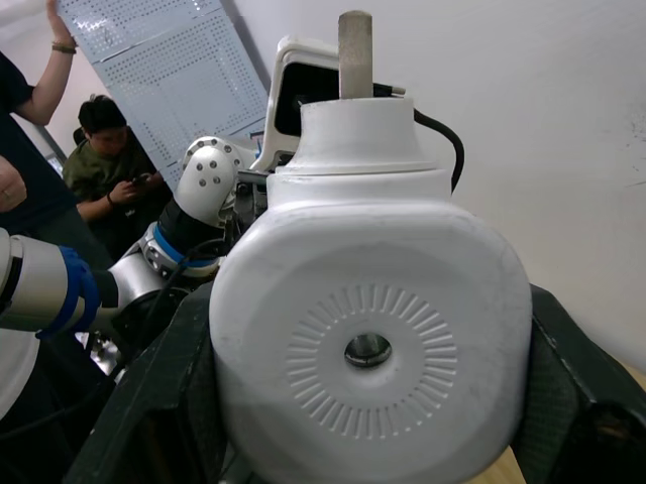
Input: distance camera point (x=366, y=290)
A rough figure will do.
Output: ~7 cm
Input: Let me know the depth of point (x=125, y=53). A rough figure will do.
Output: ~127 cm
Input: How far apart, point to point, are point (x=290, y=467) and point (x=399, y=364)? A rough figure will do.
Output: ~3 cm
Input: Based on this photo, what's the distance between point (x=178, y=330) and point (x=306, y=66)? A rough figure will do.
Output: ~17 cm
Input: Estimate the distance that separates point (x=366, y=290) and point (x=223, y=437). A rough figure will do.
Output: ~4 cm
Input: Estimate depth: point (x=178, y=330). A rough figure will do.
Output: ~7 cm
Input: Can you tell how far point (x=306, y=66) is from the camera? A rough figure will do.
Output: ~20 cm
